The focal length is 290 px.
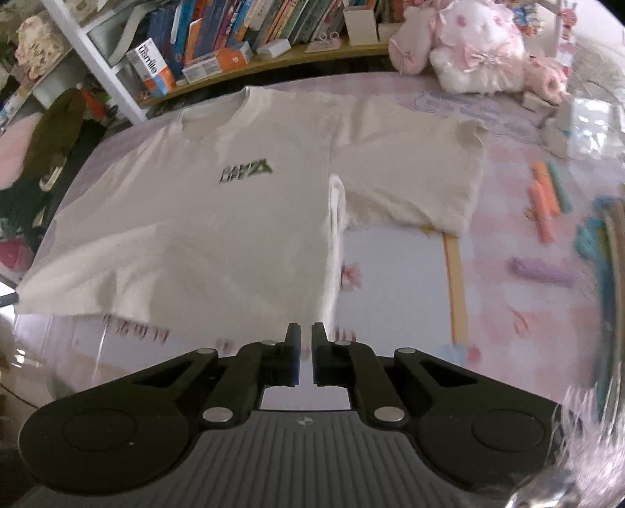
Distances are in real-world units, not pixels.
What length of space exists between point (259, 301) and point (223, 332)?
0.154 feet

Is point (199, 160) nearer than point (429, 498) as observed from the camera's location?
No

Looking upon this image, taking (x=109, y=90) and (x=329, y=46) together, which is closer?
(x=329, y=46)

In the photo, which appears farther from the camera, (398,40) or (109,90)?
(109,90)

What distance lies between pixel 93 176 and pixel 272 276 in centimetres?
58.3

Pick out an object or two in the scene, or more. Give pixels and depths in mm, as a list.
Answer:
- pink checked bedsheet (504,249): 236 mm
- bookshelf (249,34): 463 mm
- cream short-sleeved T-shirt (203,219): 352 mm
- pink plush toy (475,50): 278 mm

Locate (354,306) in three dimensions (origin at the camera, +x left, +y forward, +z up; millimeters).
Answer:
(-44, 254, -40)

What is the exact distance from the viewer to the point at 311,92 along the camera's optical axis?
41.2 cm

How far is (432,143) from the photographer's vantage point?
31.7 centimetres

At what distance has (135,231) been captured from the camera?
0.38 metres

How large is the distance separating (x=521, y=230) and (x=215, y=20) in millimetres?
639

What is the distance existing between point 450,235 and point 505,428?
24.6 cm

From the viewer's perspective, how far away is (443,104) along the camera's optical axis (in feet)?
1.14

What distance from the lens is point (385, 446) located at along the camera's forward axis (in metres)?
0.05

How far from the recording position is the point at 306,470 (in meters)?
0.04

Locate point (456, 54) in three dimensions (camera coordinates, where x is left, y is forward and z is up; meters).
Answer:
(-0.218, 0.297, 0.297)

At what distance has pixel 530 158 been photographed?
271 mm

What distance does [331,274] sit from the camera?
0.27 metres
